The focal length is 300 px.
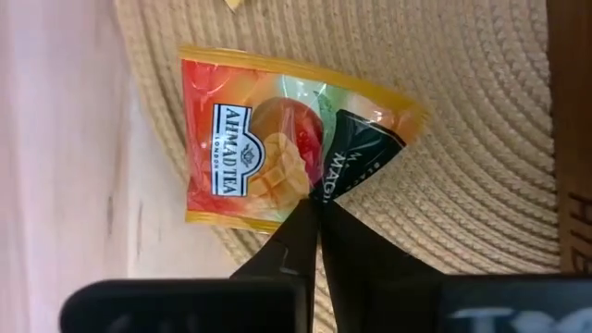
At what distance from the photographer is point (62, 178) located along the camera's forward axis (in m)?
0.120

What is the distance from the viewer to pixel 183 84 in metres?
0.102

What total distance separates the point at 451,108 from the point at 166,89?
0.100m

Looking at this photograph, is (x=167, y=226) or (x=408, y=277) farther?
(x=167, y=226)

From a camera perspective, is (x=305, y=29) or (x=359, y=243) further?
(x=305, y=29)

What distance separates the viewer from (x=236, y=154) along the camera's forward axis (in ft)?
0.342

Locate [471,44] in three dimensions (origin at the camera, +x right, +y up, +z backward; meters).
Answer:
(0.059, 0.040, -0.099)

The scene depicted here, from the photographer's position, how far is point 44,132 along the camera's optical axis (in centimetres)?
11.6

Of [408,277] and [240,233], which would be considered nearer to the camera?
[408,277]

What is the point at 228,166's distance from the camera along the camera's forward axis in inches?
4.14

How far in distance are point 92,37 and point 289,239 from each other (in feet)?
0.332

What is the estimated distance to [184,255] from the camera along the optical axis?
12.3 cm

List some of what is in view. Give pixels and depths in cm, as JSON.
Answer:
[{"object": "mango tea sachet", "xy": [277, 152], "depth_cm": 10.3}]

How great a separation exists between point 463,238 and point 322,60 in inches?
3.30

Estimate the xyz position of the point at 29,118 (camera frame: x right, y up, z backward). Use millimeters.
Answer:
(-102, 18, -115)

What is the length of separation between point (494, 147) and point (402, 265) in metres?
0.070

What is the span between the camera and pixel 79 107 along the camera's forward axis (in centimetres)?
11.3

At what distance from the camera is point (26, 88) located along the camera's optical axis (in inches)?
4.43
